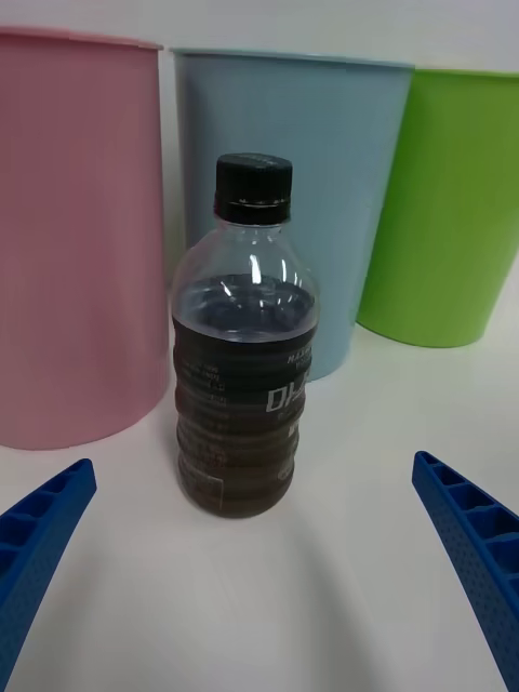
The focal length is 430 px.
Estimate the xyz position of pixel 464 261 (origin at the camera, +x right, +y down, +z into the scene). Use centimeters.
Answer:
(17.6, -7.4, 36.0)

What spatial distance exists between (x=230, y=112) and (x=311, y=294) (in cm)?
13.1

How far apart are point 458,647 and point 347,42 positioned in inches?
18.38

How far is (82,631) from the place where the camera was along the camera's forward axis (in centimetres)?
18.3

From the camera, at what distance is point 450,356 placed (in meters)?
0.398

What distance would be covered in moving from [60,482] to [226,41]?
0.379m

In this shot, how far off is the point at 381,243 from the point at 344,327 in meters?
0.096

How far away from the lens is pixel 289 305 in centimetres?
17.6

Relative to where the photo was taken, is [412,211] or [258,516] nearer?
[258,516]

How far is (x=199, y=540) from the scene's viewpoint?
0.733 ft

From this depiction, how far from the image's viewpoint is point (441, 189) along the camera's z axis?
0.333 meters

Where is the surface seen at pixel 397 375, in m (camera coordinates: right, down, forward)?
(0.121, 0.024, 0.367)

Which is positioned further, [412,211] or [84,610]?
[412,211]

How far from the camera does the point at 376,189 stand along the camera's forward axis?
0.284 metres

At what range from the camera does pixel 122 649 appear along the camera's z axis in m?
0.177

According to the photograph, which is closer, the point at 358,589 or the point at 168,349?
the point at 358,589

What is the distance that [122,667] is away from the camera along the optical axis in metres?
0.172

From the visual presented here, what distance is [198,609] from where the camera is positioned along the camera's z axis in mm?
193

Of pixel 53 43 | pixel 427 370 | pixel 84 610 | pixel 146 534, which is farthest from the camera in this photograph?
pixel 427 370

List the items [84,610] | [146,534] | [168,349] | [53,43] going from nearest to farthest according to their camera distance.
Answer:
[53,43] → [84,610] → [146,534] → [168,349]

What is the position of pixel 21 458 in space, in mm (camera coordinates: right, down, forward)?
(-149, 70, 266)

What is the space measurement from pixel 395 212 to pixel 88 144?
256 millimetres
